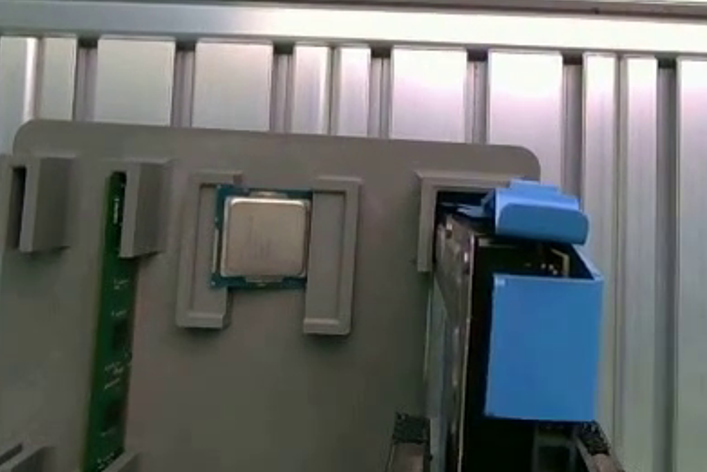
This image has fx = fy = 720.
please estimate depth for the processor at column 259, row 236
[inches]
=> 10.4
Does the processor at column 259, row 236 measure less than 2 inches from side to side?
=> Yes.
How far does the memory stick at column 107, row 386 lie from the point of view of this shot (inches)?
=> 9.9
